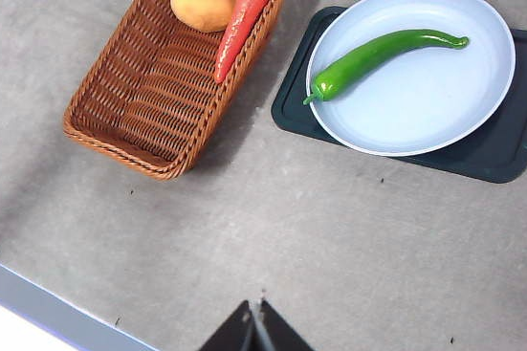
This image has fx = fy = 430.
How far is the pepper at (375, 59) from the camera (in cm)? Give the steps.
Actual size ≈ 14.5 cm
Endpoints: (310, 85), (445, 33)
Size in pixels = √((445 − 310)² + (85 − 33)²) = 145 px
Distance = focal length × actual size ÷ size in pixels = 430 × 14.5 ÷ 145 = 43.0 cm
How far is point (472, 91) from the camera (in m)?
0.426
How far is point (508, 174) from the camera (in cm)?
39.9
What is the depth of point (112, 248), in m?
0.525
